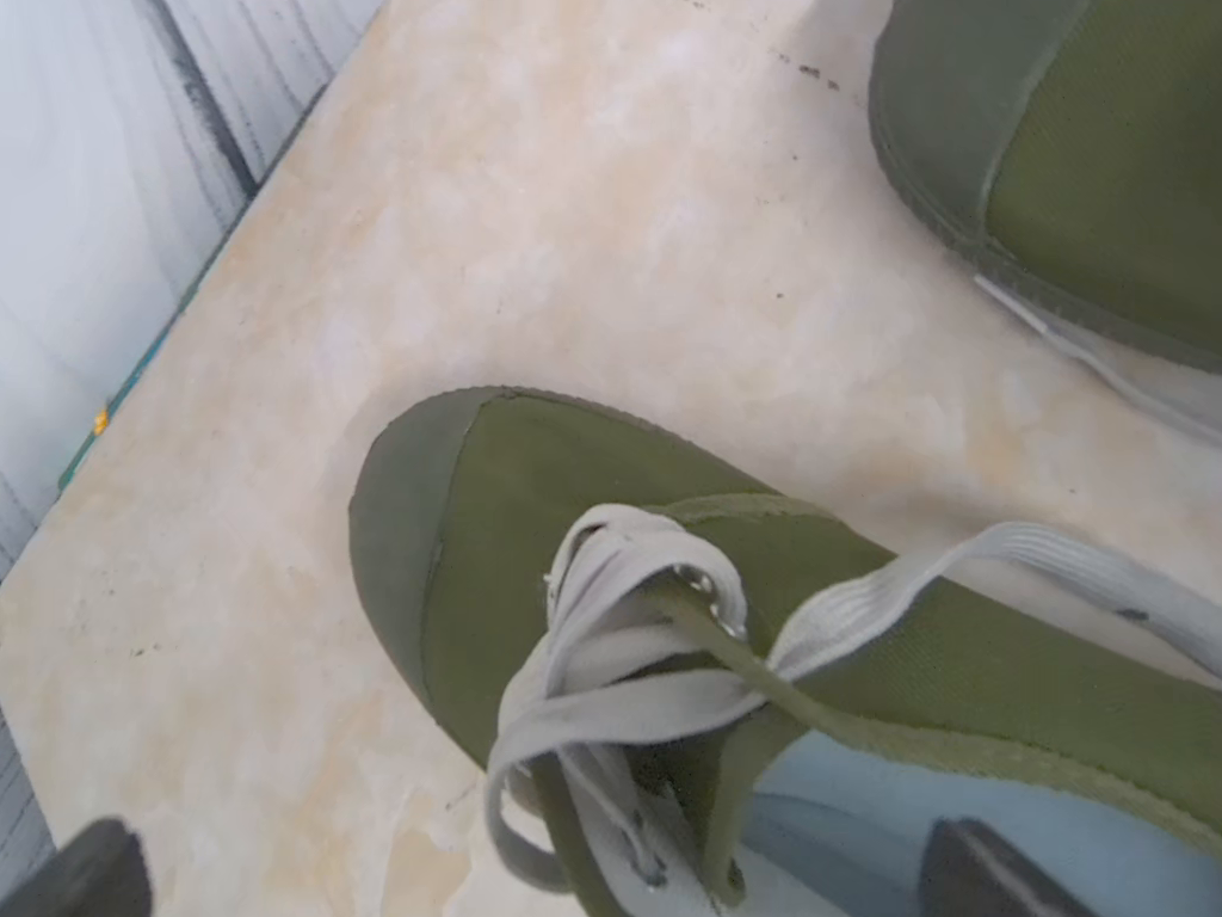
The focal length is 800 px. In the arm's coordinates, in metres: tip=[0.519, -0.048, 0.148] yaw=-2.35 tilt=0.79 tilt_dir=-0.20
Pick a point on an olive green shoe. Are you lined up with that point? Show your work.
Olive green shoe: at (728, 690)
Spot straight below the gripper: (630, 751)
Gap right in the image ~ 0.016 m
Gap up in the image ~ 0.010 m
Image right, in the arm's axes = (cos(yaw), sin(yaw)) = (cos(-2.35), sin(-2.35)) = (-0.703, -0.711)
Image up, in the arm's axes = (-sin(yaw), cos(yaw)) = (0.711, -0.703)
Move = gap right * image right + gap up * image up = 0.016 * (-0.703, -0.711) + 0.010 * (0.711, -0.703) = (-0.004, -0.018) m
New position = tip + move = (0.519, -0.048) + (-0.004, -0.018) = (0.515, -0.066) m
Distance to move = sqrt((-0.004)**2 + (-0.018)**2) = 0.018 m
Lined up (within 0.02 m)? 0.018 < 0.02, so yes
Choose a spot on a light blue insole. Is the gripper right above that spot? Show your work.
Light blue insole: at (1118, 865)
Spot straight below the gripper: (630, 751)
Gap right in the image ~ 0.070 m
Gap up in the image ~ -0.022 m
Image right, in the arm's axes = (cos(yaw), sin(yaw)) = (cos(-2.35), sin(-2.35)) = (-0.703, -0.711)
Image up, in the arm's axes = (-sin(yaw), cos(yaw)) = (0.711, -0.703)
Move = gap right * image right + gap up * image up = 0.070 * (-0.703, -0.711) + (-0.022) * (0.711, -0.703) = (-0.065, -0.034) m
New position = tip + move = (0.519, -0.048) + (-0.065, -0.034) = (0.454, -0.082) m
Distance to move = sqrt((-0.065)**2 + (-0.034)**2) = 0.073 m
Lined up (within 0.02 m)? 0.073 >= 0.02, so no
